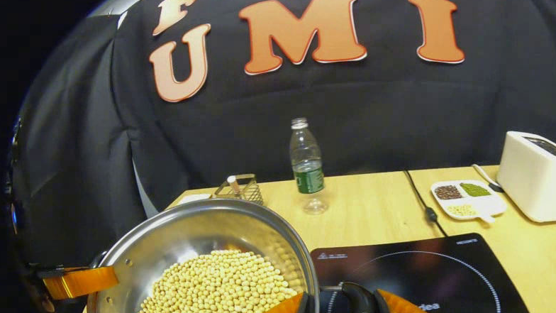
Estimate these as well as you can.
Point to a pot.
187,232
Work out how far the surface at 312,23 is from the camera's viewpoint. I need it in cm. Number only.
56.1
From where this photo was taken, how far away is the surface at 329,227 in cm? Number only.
42.9
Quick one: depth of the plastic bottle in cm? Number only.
46.0
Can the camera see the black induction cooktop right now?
yep
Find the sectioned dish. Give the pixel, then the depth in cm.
467,197, 35.9 centimeters
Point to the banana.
not found
